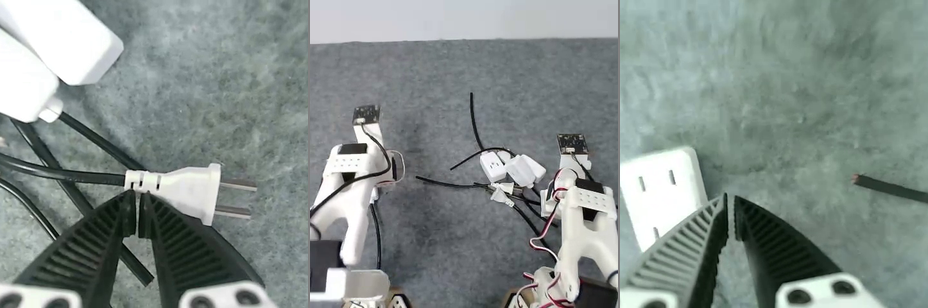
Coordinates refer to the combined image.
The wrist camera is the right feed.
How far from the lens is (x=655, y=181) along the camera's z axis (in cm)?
12.6

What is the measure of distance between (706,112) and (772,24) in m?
0.046

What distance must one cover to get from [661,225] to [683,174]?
0.086ft

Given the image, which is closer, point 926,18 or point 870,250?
point 926,18

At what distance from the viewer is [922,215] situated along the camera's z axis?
6.01 inches

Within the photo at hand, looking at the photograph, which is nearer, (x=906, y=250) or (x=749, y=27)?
(x=749, y=27)

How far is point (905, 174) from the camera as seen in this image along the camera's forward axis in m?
0.146

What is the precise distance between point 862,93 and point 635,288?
115mm

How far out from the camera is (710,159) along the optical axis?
5.23 inches

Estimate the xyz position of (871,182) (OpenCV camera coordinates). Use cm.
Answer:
(4.7, 1.4, 14.3)

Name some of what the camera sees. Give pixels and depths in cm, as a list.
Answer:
- white outlet block (661, 191): 12.7 cm

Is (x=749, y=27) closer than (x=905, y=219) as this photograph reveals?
Yes

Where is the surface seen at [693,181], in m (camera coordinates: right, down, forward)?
(-0.036, 0.012, 0.129)

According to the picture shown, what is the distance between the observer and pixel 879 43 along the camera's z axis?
0.422 feet

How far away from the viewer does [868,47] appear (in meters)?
0.129

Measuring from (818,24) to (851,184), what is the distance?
7.5cm

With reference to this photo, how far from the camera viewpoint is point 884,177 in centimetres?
14.5

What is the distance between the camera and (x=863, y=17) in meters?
0.125
